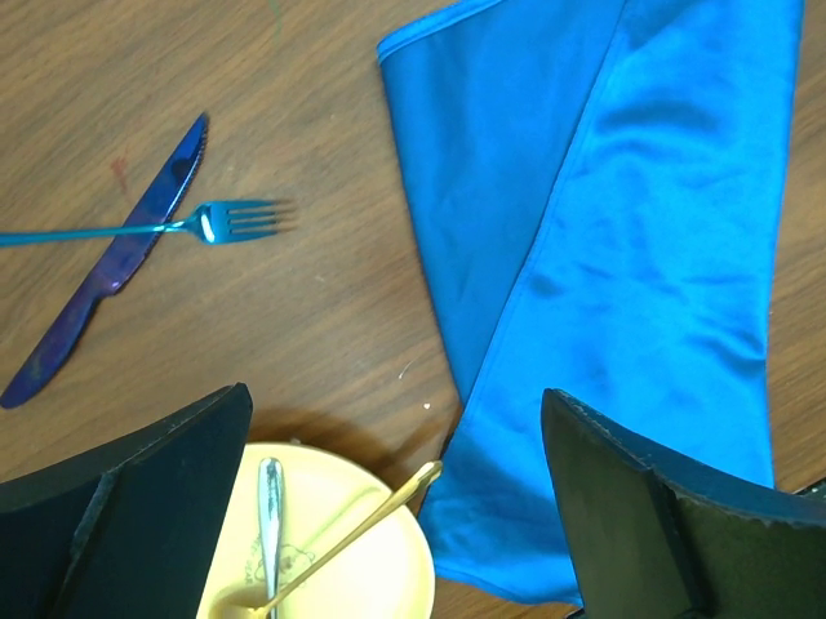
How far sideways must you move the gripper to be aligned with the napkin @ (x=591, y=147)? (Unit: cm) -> right 10.7 cm
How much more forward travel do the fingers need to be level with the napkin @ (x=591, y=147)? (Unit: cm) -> approximately 18.1 cm
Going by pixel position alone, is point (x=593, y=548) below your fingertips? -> yes
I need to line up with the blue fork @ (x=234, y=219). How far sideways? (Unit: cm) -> left 9.8 cm
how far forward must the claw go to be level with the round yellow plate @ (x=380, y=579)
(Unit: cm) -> approximately 0.9 cm
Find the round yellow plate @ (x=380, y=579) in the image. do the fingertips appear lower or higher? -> higher
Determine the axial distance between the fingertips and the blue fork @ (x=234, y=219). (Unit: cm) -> approximately 15.2 cm
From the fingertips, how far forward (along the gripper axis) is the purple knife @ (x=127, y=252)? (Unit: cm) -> approximately 14.0 cm
